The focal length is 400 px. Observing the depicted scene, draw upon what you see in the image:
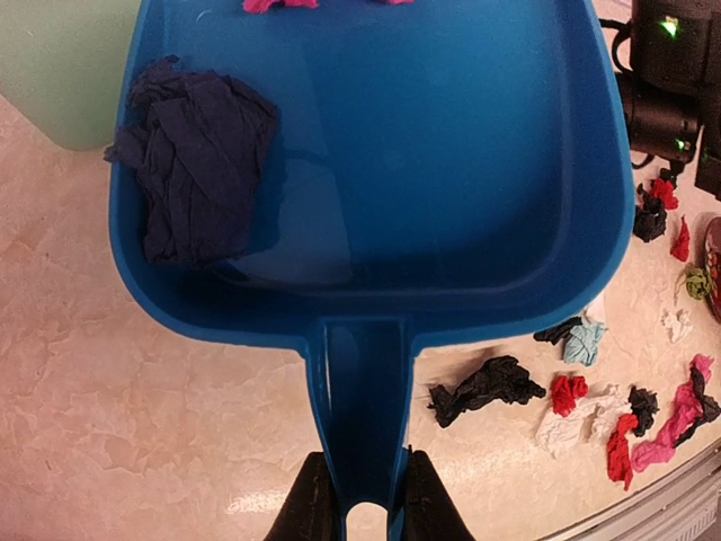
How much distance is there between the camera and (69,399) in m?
0.24

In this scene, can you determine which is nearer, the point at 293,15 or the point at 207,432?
the point at 293,15

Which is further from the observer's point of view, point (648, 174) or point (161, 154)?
point (648, 174)

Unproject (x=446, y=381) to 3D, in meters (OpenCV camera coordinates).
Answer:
(0.066, 0.085, 0.295)

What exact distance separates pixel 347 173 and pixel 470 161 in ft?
0.10

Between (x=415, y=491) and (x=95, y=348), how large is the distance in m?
0.28

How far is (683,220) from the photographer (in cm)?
37.4

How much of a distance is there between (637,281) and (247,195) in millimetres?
415

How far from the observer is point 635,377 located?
12.99 inches

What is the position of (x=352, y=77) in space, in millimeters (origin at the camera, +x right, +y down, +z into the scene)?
(-2, -50, 94)

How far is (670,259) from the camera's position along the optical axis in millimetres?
371

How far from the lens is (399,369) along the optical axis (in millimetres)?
76

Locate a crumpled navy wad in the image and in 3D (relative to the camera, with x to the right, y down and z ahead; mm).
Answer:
(197, 158), at (-37, -25, 82)

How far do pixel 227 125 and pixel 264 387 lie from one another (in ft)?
0.73

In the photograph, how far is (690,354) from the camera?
0.35 metres

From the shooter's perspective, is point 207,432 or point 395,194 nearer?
point 395,194

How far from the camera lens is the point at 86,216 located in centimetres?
26.9

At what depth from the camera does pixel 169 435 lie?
0.25 m

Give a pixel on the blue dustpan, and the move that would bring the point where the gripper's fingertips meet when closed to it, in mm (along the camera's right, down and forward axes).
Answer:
(428, 169), offset (15, -75, -1)
